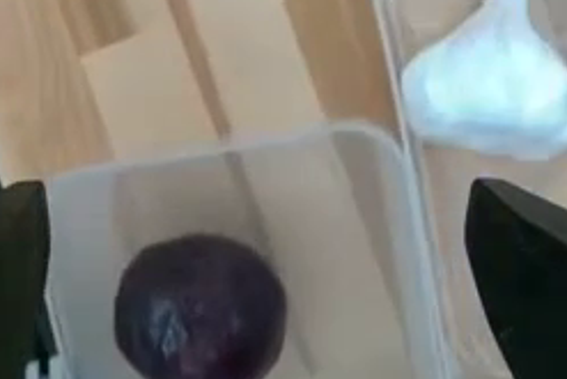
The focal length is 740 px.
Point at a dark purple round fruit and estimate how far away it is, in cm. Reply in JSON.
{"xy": [198, 299], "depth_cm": 26.7}
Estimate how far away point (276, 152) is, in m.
0.300
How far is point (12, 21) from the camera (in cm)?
31.6
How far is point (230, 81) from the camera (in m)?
0.300
